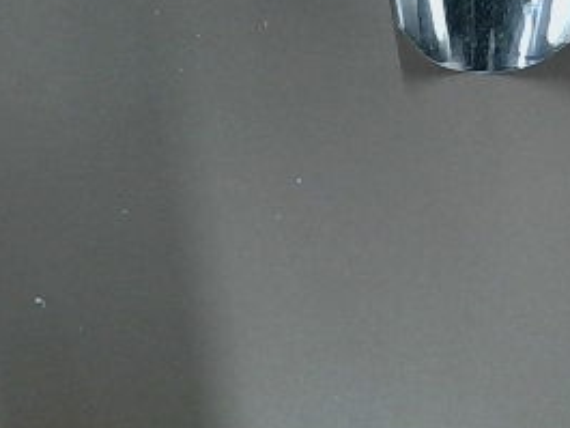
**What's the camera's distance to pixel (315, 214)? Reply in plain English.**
It's about 39.6 cm away.

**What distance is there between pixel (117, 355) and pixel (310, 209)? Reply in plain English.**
~9.8 cm

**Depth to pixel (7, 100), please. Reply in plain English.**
Somewhere near 40.5 cm.

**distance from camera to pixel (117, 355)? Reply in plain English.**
It's about 40.4 cm away.

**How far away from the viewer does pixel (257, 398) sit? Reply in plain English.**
Looks like 39.9 cm.

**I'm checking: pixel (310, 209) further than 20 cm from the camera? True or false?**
True.

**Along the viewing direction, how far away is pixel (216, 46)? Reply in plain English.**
Looks like 39.8 cm.

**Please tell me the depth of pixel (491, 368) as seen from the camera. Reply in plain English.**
That's 39.1 cm.

